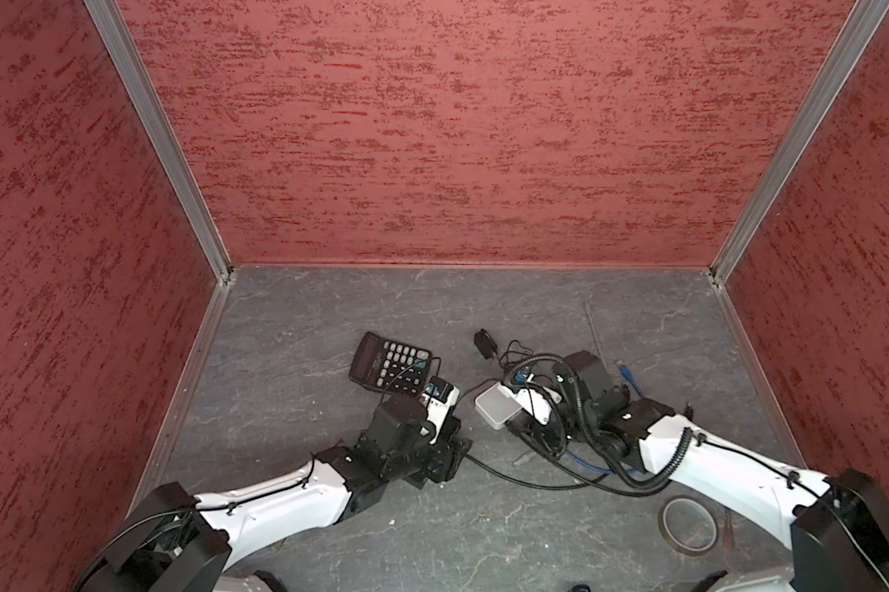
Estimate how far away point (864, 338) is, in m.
0.86
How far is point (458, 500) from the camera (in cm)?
89.1
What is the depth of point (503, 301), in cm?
117.7
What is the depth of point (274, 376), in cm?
104.8
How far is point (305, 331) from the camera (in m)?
1.11
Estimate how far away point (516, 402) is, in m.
0.78
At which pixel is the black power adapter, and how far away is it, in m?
(483, 341), 1.062 m
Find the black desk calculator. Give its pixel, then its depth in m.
(380, 363), 1.037 m
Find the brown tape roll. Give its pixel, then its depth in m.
(689, 526), 0.862 m
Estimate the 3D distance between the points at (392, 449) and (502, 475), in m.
0.31
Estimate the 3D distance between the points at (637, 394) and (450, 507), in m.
0.43
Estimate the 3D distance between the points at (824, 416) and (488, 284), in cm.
69.7
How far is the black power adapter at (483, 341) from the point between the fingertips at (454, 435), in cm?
25.0
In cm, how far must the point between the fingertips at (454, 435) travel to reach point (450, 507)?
12.4
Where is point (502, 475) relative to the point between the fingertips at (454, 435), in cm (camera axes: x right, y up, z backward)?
8.4, -8.1, -4.6
